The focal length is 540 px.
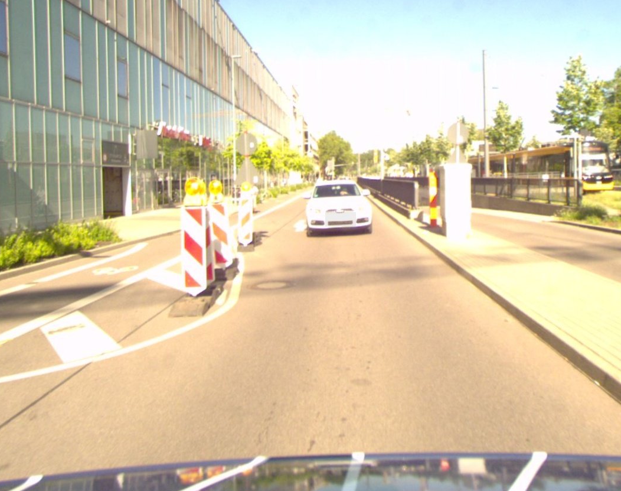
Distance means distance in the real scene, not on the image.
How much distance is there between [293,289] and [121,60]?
22527 mm

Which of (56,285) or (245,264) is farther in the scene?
(245,264)

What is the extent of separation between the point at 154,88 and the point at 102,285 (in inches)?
954

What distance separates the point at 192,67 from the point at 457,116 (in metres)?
20.2

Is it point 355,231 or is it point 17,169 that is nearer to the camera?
point 355,231

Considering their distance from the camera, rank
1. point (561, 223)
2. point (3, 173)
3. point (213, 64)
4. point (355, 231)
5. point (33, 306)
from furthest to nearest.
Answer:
1. point (213, 64)
2. point (3, 173)
3. point (561, 223)
4. point (355, 231)
5. point (33, 306)

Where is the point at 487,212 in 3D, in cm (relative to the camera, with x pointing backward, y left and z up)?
(-2523, -868, 163)

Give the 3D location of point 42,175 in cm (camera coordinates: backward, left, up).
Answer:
(-2060, 969, 270)

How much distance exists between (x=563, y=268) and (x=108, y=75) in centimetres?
2305

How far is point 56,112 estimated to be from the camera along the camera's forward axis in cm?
2124

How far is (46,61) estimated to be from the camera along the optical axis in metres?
20.5

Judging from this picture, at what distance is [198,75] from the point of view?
4032cm

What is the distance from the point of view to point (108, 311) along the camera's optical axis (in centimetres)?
793

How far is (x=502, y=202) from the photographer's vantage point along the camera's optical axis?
26.6m

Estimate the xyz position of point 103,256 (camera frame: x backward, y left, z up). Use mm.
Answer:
(-14612, 5243, -205)

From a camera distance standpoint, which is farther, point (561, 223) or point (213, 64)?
point (213, 64)

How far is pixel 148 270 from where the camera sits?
38.2ft

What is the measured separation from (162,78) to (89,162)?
1087 cm

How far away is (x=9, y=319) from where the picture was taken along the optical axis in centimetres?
772

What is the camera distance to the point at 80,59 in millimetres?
22977

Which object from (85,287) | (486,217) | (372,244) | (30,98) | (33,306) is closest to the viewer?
(33,306)

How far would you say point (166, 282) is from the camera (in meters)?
9.98

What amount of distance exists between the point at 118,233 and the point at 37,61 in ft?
22.6
